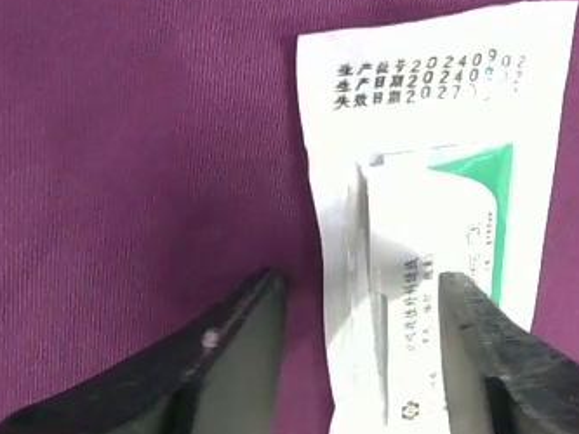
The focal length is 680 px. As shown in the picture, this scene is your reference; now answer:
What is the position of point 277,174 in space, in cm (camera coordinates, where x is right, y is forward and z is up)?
(-0.2, 14.0, 0.9)

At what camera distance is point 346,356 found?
16.4cm

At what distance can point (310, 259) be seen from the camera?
0.494ft

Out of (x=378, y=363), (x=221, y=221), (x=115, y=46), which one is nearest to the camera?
(x=115, y=46)

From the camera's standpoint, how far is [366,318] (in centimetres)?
16.1

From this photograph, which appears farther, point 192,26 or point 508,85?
point 508,85

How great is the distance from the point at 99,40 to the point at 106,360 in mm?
66

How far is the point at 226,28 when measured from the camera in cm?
12.5

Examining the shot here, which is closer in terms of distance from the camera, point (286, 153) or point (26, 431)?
point (26, 431)

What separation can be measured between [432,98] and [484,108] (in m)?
0.013

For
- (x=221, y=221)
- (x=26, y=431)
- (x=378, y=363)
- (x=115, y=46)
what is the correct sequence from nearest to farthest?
(x=26, y=431) < (x=115, y=46) < (x=221, y=221) < (x=378, y=363)

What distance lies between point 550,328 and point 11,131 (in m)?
0.141

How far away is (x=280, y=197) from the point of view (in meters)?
0.142

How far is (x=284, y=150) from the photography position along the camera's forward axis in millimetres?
138

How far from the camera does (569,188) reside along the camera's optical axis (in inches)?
6.40

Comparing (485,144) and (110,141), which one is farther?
(485,144)

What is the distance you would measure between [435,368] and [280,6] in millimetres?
100

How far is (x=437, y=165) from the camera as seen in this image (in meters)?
0.148

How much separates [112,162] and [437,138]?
0.218 feet

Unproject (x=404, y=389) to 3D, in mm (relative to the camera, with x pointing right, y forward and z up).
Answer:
(30, 174, -45)

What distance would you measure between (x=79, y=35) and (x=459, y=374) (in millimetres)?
86

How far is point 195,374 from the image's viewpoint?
9.0 cm

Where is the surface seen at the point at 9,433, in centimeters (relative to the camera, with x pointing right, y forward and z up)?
(-2.5, 6.5, -1.9)
